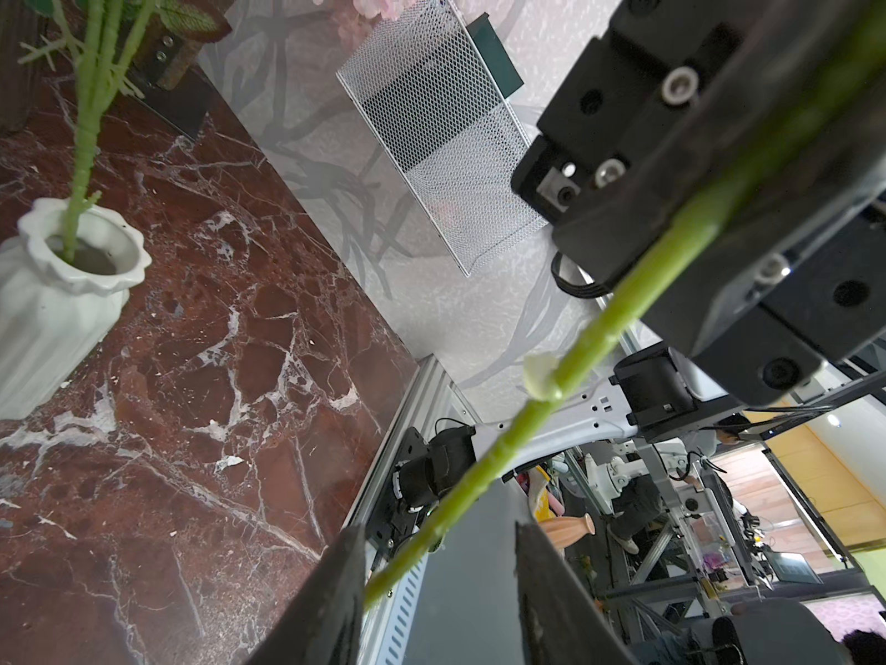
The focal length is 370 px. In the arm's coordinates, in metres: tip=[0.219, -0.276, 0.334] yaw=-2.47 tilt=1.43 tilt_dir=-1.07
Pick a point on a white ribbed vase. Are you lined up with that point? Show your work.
White ribbed vase: at (41, 309)
Spot straight below the gripper: below the image
Error right in the image ≈ -0.118 m
Error up in the image ≈ 0.113 m
Image right, in the arm's axes = (cos(yaw), sin(yaw)) = (cos(-2.47), sin(-2.47)) = (-0.783, -0.622)
Image up, in the arm's axes = (-sin(yaw), cos(yaw)) = (0.622, -0.783)
Move = error right × image right + error up × image up = -0.118 × (-0.783, -0.622) + 0.113 × (0.622, -0.783) = (0.163, -0.015) m
New position = tip + move = (0.219, -0.276) + (0.163, -0.015) = (0.382, -0.291) m
Length of the move = √(0.163² + (-0.015)²) = 0.164 m
Lined up (within 0.02 m)? 0.164 ≥ 0.02, so no
